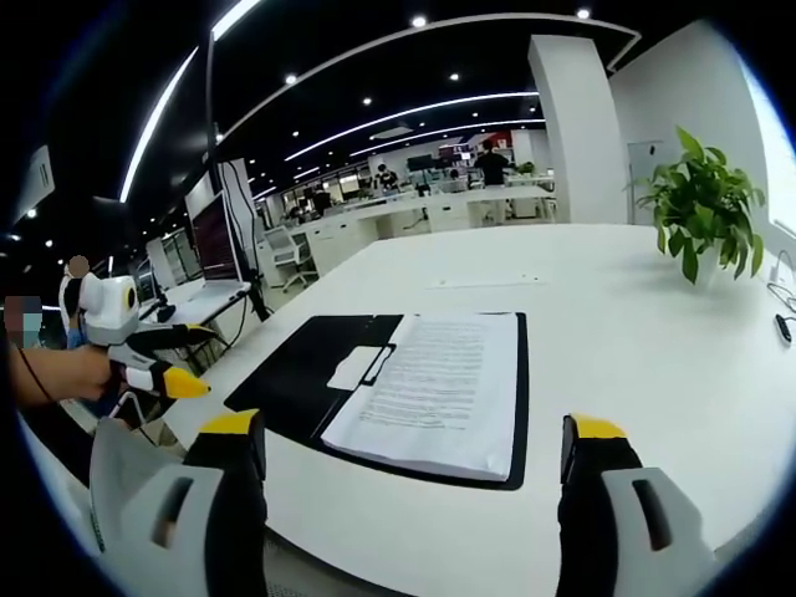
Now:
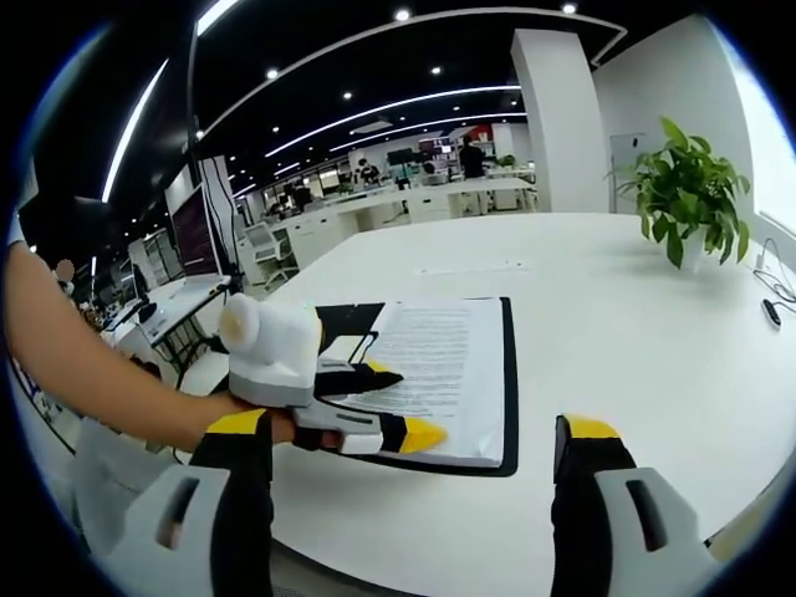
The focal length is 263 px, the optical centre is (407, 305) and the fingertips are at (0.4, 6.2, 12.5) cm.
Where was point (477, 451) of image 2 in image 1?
[485, 465]
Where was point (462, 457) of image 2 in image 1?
[471, 469]
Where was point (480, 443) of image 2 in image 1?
[489, 457]
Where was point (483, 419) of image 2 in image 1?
[493, 434]
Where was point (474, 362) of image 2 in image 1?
[488, 377]
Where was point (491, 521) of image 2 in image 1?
[494, 530]
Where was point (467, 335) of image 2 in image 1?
[482, 350]
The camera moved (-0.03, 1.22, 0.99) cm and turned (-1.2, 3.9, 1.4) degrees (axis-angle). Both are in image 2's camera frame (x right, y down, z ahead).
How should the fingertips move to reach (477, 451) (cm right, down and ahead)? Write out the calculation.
In image 1: (485, 465)
Lens distortion: too large to triangulate
Depth by eye ≈ 20.3 cm
Right of the camera ≈ 6.2 cm
Down from the camera ≈ 13.1 cm
Offset = (right, down, depth) - fingertips = (6.2, 13.1, 20.3) - (0.4, 6.2, 12.5) = (5.8, 6.9, 7.8) cm
Between the fingers? no
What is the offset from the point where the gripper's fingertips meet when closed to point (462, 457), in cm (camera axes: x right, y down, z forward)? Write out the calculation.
In image 1: (471, 469)
Lens distortion: too large to triangulate
Depth by eye ≈ 20.2 cm
Right of the camera ≈ 4.8 cm
Down from the camera ≈ 13.5 cm
Offset = (right, down, depth) - fingertips = (4.8, 13.5, 20.2) - (0.4, 6.2, 12.5) = (4.4, 7.3, 7.7) cm
Between the fingers? no
